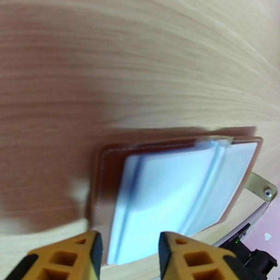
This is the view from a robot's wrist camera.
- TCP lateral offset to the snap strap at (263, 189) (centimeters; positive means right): +14
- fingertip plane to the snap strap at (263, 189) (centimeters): 6
